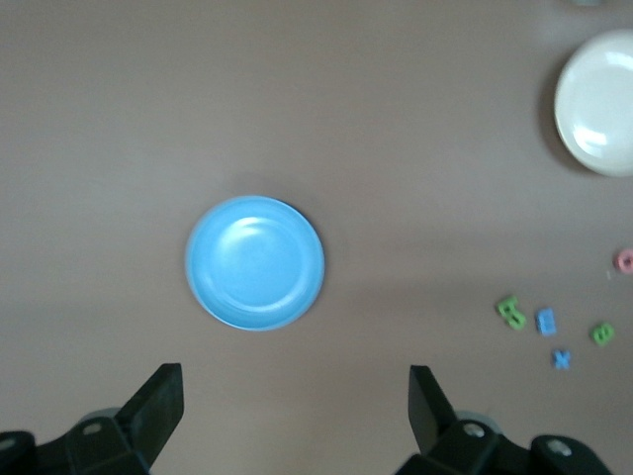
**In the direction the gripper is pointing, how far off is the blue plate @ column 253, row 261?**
0.424 meters

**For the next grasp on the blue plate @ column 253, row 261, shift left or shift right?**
Left

